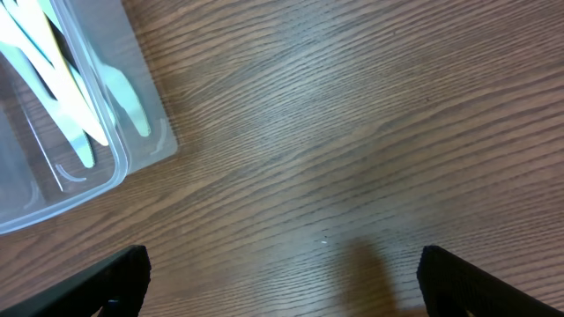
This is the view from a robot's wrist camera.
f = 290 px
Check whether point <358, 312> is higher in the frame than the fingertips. no
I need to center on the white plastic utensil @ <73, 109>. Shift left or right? left
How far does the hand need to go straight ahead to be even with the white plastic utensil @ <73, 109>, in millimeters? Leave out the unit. 216
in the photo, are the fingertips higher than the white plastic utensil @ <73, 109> no
